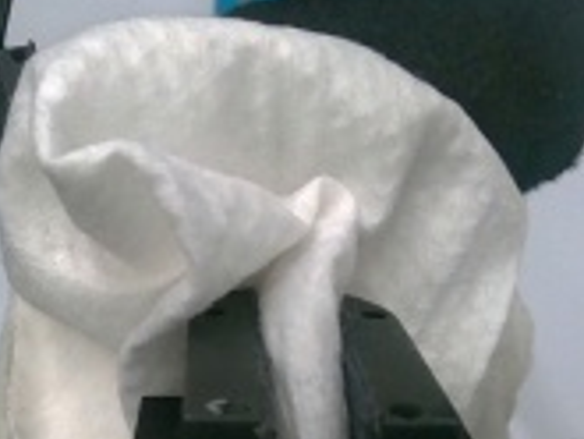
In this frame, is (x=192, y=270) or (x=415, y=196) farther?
(x=415, y=196)

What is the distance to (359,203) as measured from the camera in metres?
0.116

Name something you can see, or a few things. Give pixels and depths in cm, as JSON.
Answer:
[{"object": "wipe", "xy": [199, 207], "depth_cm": 9.1}]

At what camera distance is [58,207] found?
9.7cm

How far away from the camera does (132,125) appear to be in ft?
0.337

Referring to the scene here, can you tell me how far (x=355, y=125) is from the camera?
110 millimetres

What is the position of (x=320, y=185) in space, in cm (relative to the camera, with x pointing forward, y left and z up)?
(11.3, -0.4, 0.5)

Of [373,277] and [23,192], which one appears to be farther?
[373,277]

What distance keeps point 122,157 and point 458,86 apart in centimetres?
8.2

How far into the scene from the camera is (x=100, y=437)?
4.12 inches

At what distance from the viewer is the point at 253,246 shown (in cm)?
9.6

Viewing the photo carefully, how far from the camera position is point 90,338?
103 mm

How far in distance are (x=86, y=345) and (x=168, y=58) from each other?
4.1 centimetres

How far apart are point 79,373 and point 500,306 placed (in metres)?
0.071

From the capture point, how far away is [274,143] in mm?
110

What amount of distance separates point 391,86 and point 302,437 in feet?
0.167

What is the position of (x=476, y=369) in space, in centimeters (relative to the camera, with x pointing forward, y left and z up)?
(13.1, -3.0, -2.5)
